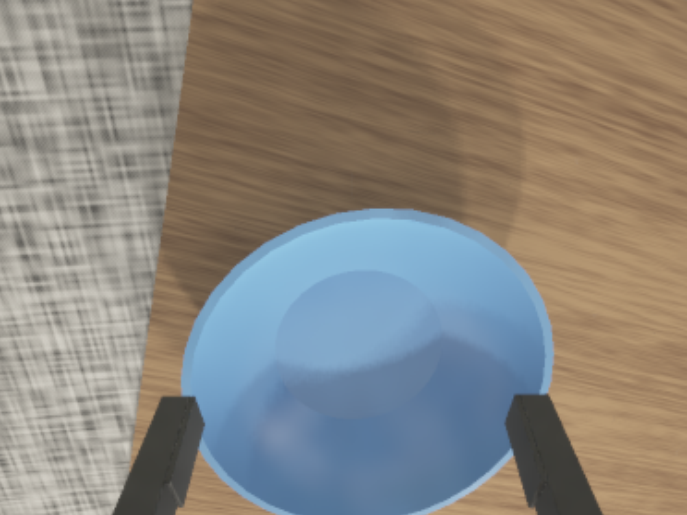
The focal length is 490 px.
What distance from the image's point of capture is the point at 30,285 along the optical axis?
0.178 m

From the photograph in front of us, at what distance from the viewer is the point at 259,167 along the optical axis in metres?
0.174

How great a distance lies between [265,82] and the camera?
16.7 centimetres

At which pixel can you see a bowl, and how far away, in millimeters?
(366,366), 199 millimeters

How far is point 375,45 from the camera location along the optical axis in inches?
6.58

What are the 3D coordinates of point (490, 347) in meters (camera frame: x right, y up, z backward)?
(0.057, -0.036, -0.188)

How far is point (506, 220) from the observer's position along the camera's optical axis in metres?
0.190

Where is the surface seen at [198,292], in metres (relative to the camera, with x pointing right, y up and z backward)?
(-0.055, -0.014, -0.185)

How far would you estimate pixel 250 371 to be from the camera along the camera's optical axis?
186 millimetres

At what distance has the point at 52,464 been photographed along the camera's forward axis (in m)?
0.202

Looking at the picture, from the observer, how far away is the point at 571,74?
17.7cm

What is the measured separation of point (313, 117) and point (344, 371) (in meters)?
0.098
